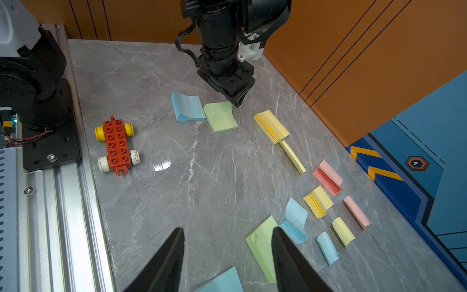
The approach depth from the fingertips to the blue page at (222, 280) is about 3.1 inches.
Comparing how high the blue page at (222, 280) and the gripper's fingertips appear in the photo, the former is lower.
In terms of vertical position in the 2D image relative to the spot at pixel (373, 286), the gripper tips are further up.
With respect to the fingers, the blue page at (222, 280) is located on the left.
